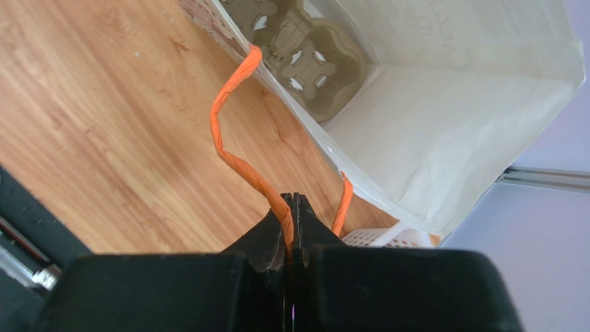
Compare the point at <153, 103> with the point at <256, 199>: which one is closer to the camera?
The point at <153, 103>.

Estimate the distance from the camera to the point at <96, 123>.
30.4 cm.

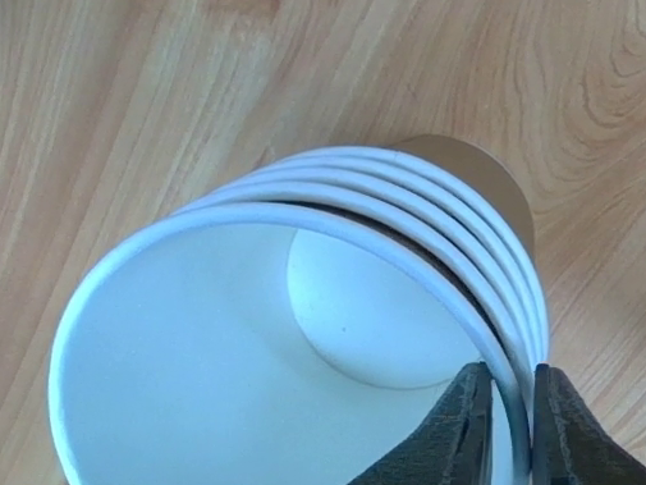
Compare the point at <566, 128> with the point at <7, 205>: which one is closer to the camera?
The point at <566, 128>.

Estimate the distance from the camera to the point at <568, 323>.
27.9 cm.

